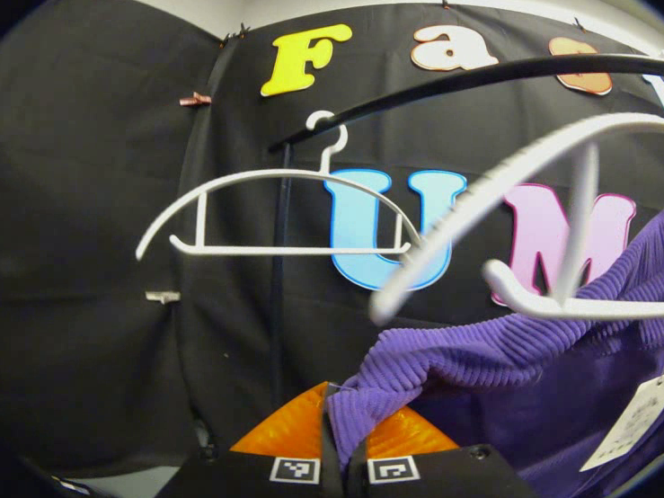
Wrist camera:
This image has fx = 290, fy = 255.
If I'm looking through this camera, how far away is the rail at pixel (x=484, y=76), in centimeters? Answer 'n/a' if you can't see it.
15.5

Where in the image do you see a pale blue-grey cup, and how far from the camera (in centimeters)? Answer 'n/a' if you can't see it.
n/a

